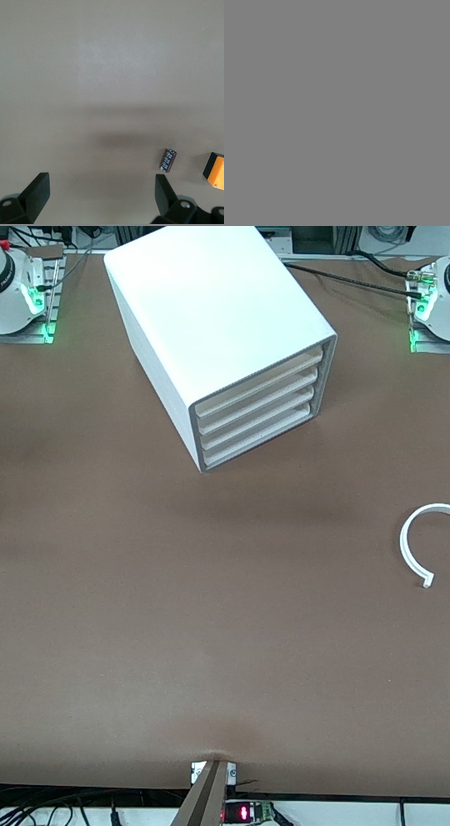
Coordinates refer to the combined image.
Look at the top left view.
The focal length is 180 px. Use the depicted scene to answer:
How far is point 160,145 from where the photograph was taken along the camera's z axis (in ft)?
1.70

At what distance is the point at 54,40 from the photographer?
0.49m

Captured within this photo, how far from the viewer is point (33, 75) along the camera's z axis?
50.5 cm

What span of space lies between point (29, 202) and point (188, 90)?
46.9 centimetres

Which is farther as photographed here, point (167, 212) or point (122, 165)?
point (122, 165)

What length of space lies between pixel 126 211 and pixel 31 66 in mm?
516

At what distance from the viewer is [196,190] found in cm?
53.7

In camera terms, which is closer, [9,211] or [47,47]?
[9,211]

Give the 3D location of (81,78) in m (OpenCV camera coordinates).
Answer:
(-0.084, -0.092, 0.500)

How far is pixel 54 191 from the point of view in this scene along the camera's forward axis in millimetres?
564

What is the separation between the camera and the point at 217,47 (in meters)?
0.47

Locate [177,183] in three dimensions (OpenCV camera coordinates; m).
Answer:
(0.197, 0.218, 0.537)

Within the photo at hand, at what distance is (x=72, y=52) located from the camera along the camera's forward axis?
489 mm

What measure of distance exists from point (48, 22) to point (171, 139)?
466 mm

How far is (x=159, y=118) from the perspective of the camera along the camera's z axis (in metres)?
0.51

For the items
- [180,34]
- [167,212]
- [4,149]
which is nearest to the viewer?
[167,212]

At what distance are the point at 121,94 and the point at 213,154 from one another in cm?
31.2
